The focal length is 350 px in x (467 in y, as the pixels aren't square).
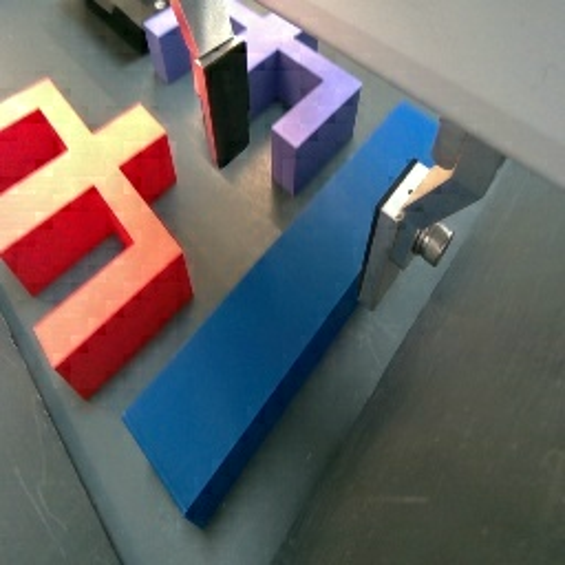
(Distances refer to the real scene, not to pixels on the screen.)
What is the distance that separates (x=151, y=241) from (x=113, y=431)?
7.0 cm

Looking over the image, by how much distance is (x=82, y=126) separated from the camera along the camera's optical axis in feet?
0.684

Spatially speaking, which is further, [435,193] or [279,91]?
[279,91]

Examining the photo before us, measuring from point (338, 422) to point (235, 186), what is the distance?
131mm

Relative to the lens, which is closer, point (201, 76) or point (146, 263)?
point (201, 76)

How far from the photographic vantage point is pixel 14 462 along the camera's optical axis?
0.449 ft

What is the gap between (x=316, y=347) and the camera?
15.6 centimetres

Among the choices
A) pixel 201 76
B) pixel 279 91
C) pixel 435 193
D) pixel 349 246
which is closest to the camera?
pixel 435 193

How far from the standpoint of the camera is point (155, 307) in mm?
173

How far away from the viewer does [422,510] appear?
109 millimetres

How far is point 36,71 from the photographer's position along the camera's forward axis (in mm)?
286

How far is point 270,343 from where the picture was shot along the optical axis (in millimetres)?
141

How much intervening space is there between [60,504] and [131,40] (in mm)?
281

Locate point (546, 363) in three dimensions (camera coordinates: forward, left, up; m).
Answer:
(0.116, -0.092, -0.021)

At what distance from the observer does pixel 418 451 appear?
0.406ft

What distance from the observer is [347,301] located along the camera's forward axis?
0.163 m

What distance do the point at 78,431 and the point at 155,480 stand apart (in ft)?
0.141

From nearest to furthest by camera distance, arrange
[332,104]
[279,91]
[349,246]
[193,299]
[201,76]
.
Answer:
1. [201,76]
2. [349,246]
3. [193,299]
4. [332,104]
5. [279,91]

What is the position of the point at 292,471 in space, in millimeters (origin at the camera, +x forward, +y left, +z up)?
(155, -7, -64)

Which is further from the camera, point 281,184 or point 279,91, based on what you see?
point 279,91

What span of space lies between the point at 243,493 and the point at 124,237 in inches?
4.68

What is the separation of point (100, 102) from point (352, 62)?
0.208 m

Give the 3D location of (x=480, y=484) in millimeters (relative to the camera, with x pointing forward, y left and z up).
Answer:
(103, -62, -46)
